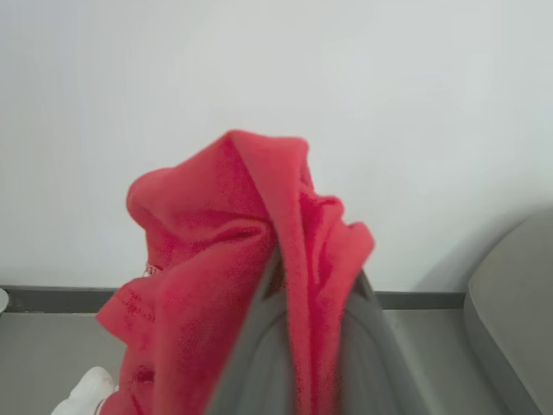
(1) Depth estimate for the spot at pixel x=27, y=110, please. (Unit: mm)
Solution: 397 millimetres
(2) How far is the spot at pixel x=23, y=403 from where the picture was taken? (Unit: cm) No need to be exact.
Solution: 49 centimetres
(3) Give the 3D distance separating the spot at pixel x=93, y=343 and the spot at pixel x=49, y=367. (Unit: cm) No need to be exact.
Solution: 6 centimetres
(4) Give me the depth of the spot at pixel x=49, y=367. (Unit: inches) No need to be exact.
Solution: 21 inches
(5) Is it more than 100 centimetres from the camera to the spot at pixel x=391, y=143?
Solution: nope
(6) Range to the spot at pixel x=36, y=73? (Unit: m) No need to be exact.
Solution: 0.37 metres
